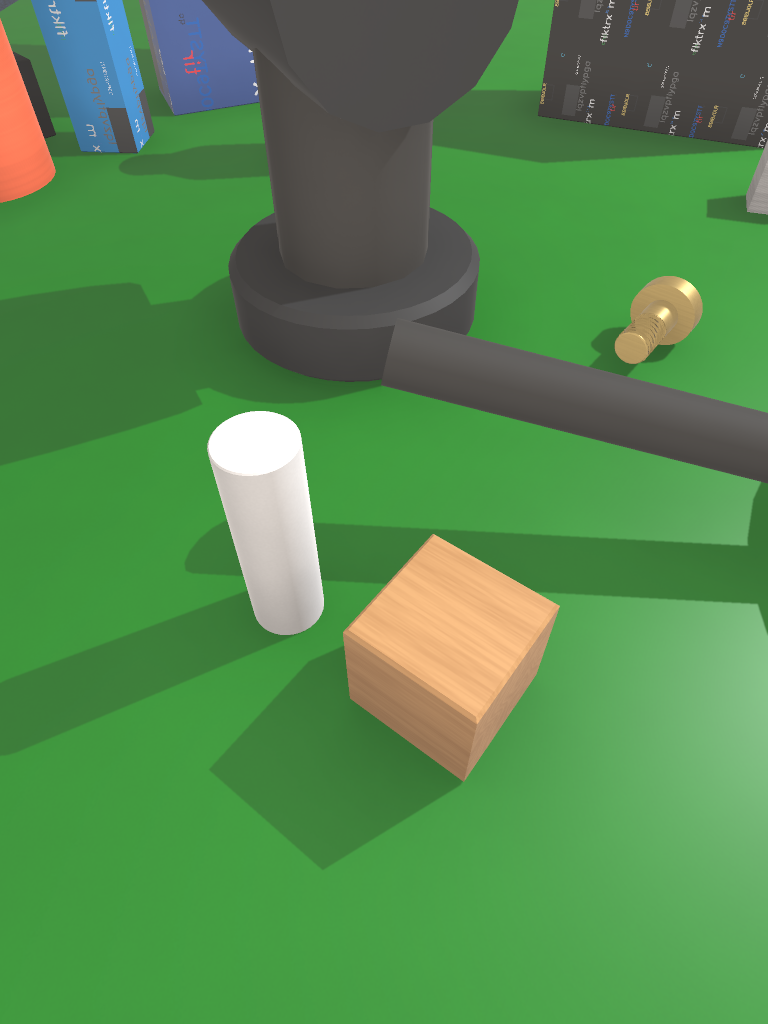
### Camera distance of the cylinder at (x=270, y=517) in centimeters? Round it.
around 18 cm

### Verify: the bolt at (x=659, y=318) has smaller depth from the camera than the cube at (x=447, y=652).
no

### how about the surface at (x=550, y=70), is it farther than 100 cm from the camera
no

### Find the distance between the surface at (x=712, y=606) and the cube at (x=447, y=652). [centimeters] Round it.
around 11 cm

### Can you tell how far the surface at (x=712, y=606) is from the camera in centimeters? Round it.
around 23 cm

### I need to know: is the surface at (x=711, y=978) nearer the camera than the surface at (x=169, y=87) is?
yes

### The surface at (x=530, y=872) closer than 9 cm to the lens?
no

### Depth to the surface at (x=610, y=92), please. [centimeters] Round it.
around 49 cm

